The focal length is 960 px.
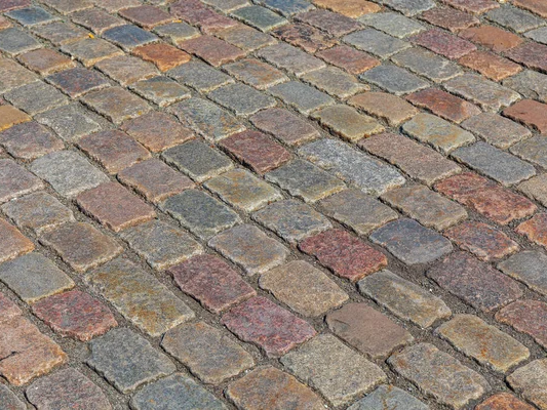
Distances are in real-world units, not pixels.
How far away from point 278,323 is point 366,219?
0.66 m

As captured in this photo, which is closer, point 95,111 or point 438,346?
point 438,346

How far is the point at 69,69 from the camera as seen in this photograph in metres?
4.44

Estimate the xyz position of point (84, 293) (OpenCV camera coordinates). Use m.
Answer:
(-0.62, 0.29, 3.16)

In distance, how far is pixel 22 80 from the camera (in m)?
4.34

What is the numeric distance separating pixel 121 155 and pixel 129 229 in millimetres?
492

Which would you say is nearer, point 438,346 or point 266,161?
point 438,346

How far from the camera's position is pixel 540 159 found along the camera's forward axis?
12.8 ft

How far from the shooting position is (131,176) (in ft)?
12.2

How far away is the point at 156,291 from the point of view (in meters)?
3.18

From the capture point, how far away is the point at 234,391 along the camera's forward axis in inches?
111

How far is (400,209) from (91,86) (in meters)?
1.57

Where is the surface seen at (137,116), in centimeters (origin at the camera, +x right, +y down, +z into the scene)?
(-58, -38, 411)

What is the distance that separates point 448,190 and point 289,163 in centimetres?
63

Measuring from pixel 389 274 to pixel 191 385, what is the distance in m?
0.85

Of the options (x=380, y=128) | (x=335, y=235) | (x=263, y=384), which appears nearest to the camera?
(x=263, y=384)

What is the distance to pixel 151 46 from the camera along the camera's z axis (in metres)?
4.65

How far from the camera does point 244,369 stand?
2.90m

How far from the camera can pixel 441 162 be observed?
3.88 meters

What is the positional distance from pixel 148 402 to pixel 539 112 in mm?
2310

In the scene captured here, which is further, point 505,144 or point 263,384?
point 505,144

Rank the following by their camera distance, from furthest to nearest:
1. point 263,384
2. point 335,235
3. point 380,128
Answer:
point 380,128, point 335,235, point 263,384

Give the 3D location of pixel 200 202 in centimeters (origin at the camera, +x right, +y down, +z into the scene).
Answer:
(-27, -1, 361)
